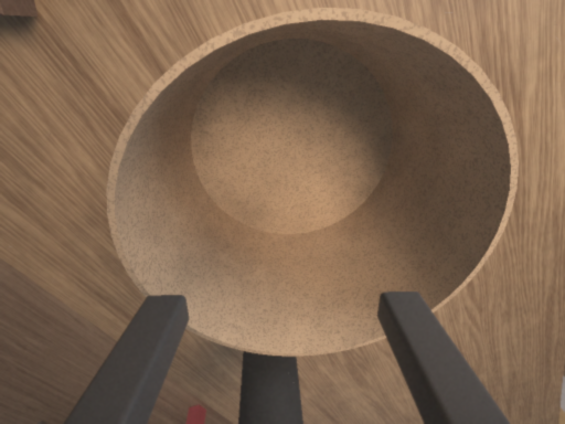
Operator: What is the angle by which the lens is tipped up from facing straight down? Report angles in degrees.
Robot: 33
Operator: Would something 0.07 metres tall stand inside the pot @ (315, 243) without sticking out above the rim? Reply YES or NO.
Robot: YES
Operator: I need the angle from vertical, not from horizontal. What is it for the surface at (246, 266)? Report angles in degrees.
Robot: 5
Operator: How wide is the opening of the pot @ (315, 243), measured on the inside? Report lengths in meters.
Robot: 0.22
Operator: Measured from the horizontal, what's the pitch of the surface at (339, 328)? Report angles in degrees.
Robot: 88
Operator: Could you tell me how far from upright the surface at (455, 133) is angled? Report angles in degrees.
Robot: 4
